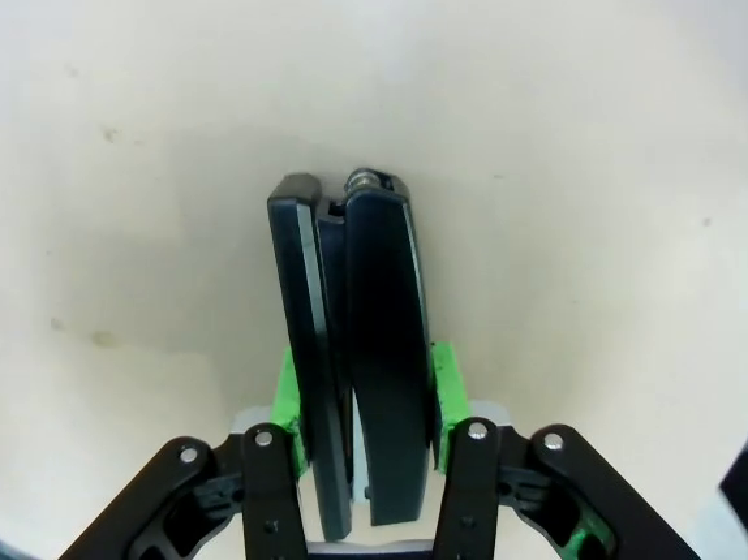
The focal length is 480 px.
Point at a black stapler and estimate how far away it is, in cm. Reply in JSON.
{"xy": [356, 350], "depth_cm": 12.1}
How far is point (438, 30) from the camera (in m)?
0.126
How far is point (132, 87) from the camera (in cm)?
13.6
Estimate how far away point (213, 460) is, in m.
0.099
